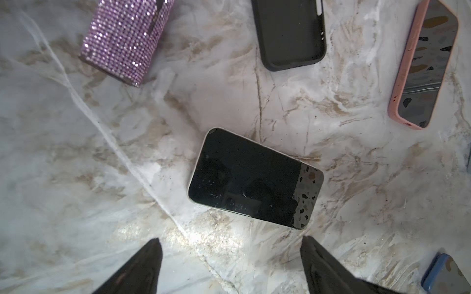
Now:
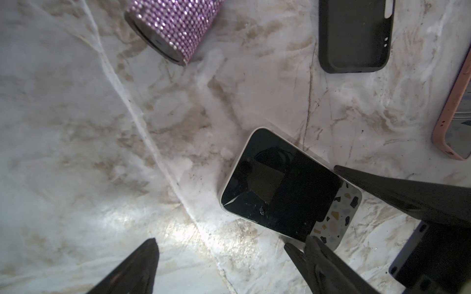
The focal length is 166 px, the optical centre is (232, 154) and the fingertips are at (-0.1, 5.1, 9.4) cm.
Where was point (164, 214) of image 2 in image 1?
[142, 212]
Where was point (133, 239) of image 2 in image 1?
[118, 237]
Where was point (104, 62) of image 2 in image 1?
[73, 94]
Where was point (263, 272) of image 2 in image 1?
[241, 254]
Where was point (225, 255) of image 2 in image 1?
[202, 242]
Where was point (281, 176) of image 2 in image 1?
[242, 167]
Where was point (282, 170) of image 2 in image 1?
[241, 162]
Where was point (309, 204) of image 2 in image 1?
[274, 189]
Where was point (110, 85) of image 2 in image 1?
[81, 112]
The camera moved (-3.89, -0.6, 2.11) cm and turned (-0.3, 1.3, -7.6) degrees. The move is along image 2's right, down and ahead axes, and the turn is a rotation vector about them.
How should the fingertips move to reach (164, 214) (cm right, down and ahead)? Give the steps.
Same point in image 1: (142, 212)
Lens distortion: small
Without the rotation = (142, 212) rotated by (0.3, -1.3, 7.6) degrees = (130, 199)
Disparity in x = 130 - 164 = -34 px
Pixels from centre = 130 - 232 = -102 px
Depth = (focal length × move right - pixels from centre × move ahead) / disparity = (166 × (-3.89) - (-102) × 2.11) / (-34) = (-645.74 - (-215.22)) / (-34) = -430.52 / (-34) = 12.7 cm
Right of the camera ≈ -5.2 cm
Down from the camera ≈ 4.3 cm
From the fingertips = (right, down, depth) - fingertips = (-5.2, 4.3, 12.7) - (-0.1, 5.1, 9.4) = (-5.1, -0.8, 3.3) cm
Would the fingertips close on that exact spot? no
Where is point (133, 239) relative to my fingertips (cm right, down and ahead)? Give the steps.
Same point in image 1: (118, 237)
Lens distortion: small
Without the rotation = (118, 237) rotated by (0.3, -1.3, 7.6) degrees = (103, 221)
Disparity in x = 103 - 133 = -30 px
Pixels from centre = 103 - 232 = -129 px
Depth = (focal length × move right - pixels from centre × move ahead) / disparity = (166 × (-3.89) - (-129) × 2.11) / (-30) = (-645.74 - (-272.19)) / (-30) = -373.55 / (-30) = 12.5 cm
Right of the camera ≈ -7.5 cm
Down from the camera ≈ 6.0 cm
From the fingertips = (right, down, depth) - fingertips = (-7.5, 6.0, 12.5) - (-0.1, 5.1, 9.4) = (-7.4, 0.9, 3.1) cm
Would the fingertips close on that exact spot? no
